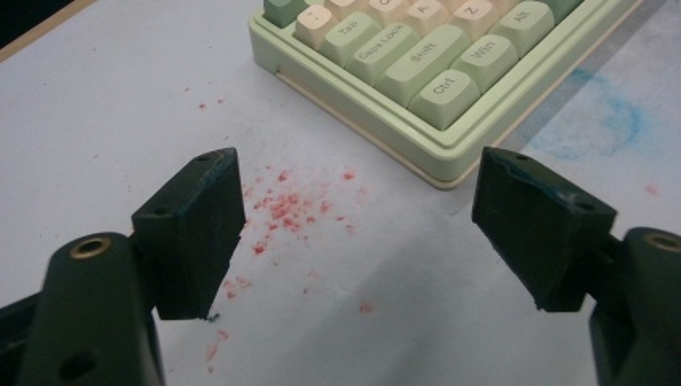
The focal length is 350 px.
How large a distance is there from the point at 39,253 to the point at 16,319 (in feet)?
0.504

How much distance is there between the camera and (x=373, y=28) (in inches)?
6.21

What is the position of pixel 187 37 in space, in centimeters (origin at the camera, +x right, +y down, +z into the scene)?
(-11.2, -11.4, 25.3)

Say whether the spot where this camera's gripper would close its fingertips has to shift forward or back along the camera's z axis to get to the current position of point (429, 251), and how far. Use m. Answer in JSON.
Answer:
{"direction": "forward", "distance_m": 0.024}

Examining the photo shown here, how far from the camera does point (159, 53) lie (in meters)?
0.251

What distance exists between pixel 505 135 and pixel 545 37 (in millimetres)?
43

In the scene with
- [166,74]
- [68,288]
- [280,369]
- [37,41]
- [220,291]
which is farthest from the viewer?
[37,41]

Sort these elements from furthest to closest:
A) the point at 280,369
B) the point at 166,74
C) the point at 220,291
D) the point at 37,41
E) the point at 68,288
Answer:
1. the point at 37,41
2. the point at 166,74
3. the point at 220,291
4. the point at 280,369
5. the point at 68,288

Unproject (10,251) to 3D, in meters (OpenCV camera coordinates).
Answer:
(-0.177, 0.031, 0.186)

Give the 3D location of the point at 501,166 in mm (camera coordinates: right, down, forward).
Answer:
(43, -7, 92)

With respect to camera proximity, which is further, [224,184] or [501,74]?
[501,74]

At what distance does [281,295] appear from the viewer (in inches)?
5.38

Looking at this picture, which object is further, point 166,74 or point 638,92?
point 166,74

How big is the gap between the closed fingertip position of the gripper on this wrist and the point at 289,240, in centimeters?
5.4

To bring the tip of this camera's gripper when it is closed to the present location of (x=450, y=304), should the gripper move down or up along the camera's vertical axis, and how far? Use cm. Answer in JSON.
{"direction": "down", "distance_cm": 4.3}

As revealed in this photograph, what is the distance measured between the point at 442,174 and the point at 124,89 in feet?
0.736

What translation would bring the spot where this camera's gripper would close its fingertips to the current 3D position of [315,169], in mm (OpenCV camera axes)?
(-17, -6, 56)

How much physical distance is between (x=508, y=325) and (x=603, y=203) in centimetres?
5.7

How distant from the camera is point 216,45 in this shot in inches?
9.36

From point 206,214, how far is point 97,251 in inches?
0.90

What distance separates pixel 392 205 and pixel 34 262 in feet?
0.603

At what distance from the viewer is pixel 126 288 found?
0.200 ft

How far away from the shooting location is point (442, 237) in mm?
133

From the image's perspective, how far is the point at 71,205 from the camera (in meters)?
0.192

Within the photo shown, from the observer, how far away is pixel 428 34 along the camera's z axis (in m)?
0.152

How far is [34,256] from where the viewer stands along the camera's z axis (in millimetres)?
180
